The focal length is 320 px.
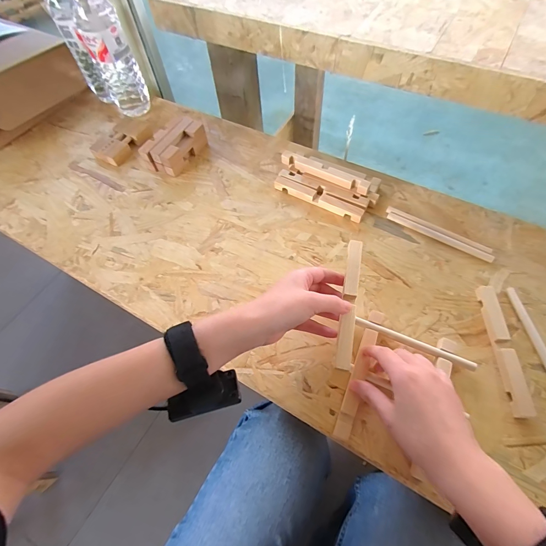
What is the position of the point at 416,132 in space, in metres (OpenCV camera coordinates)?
(0.702, -0.686, 1.552)

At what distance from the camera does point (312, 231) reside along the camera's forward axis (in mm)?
476

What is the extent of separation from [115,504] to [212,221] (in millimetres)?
732

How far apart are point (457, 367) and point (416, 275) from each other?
0.409 ft

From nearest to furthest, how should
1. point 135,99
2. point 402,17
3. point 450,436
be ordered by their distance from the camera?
point 450,436, point 402,17, point 135,99

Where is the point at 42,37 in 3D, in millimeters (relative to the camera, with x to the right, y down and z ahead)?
(-519, -530, 718)

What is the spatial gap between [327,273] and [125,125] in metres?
0.503

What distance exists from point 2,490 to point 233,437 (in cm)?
27.9

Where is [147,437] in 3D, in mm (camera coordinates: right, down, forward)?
(-324, 423, 820)

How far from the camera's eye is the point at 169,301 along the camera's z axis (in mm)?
431

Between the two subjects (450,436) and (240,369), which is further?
(240,369)

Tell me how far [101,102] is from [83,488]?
2.939 feet

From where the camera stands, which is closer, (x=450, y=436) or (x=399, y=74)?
(x=450, y=436)

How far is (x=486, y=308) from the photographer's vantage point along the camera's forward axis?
393 mm

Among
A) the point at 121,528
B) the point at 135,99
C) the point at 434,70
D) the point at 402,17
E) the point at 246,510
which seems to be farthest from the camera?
the point at 121,528

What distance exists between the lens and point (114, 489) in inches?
30.21

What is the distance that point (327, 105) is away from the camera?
5.396ft

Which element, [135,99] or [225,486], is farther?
[135,99]

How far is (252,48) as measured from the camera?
595 mm

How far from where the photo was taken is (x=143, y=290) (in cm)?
44.4

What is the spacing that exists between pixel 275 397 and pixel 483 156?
1.604 m

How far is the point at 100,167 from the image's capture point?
1.890 ft

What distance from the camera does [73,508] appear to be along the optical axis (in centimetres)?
74.9
